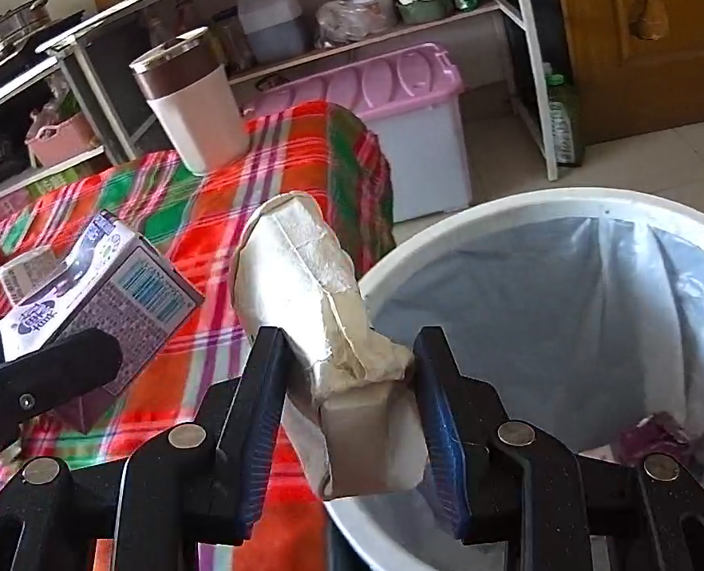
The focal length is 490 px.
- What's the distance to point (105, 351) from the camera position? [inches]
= 5.5
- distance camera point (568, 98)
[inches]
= 39.8
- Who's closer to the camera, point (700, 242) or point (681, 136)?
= point (700, 242)
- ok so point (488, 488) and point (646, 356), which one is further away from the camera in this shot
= point (646, 356)
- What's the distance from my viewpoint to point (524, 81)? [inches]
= 48.2
